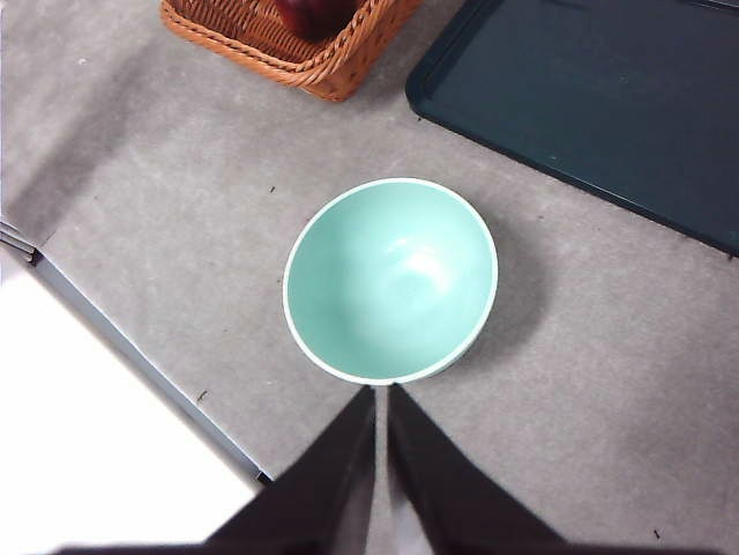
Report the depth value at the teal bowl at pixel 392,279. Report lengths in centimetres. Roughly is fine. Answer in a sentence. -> Along the camera's viewing axis, the teal bowl at pixel 392,279 is 33 cm out.
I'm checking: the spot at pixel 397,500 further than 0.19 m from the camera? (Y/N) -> N
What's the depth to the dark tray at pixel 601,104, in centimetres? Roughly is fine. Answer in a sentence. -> From the viewpoint of this photo, the dark tray at pixel 601,104 is 34 cm away.
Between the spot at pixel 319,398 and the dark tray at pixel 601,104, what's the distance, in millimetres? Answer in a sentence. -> The vector from the spot at pixel 319,398 to the dark tray at pixel 601,104 has a length of 261 mm.
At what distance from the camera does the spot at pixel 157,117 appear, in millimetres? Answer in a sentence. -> The spot at pixel 157,117 has a depth from the camera of 464 mm.
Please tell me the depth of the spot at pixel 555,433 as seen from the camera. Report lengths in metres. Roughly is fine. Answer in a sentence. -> From the lens, the spot at pixel 555,433 is about 0.28 m away.
